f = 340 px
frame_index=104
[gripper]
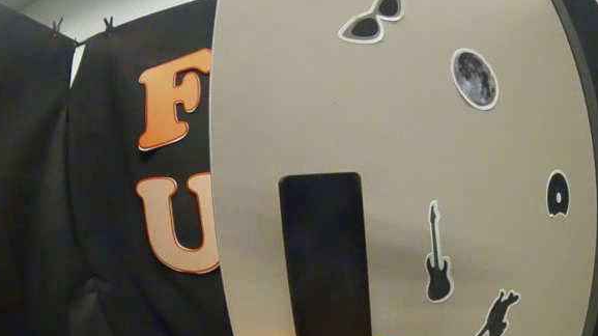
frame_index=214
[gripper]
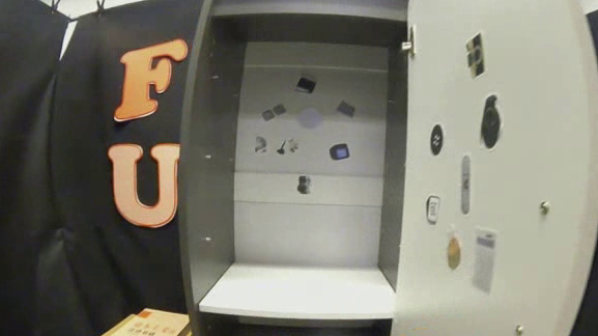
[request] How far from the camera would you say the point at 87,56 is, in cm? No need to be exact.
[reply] 81
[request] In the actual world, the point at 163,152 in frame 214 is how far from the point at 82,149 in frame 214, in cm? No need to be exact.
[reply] 27
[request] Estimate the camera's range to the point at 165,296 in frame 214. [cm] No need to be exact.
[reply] 75
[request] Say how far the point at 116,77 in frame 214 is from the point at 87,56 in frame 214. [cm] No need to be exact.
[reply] 17
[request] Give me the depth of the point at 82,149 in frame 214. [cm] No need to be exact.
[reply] 80
